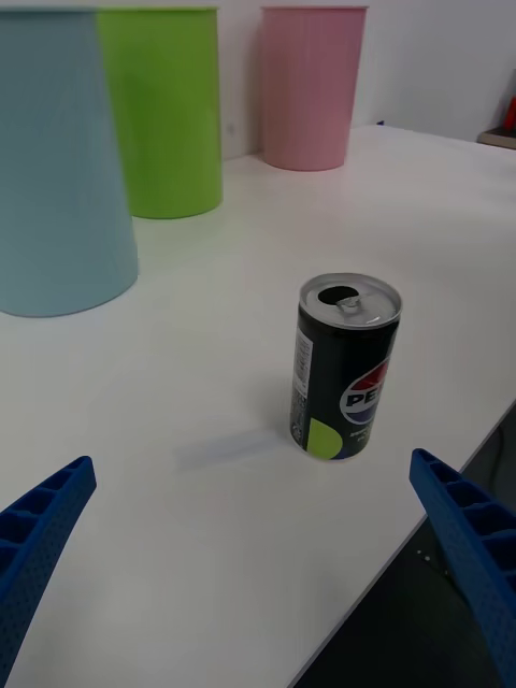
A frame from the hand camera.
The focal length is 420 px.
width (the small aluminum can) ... 5.0 cm
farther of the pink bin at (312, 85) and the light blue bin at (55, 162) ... the pink bin
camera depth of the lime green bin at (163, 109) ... 47.7 cm
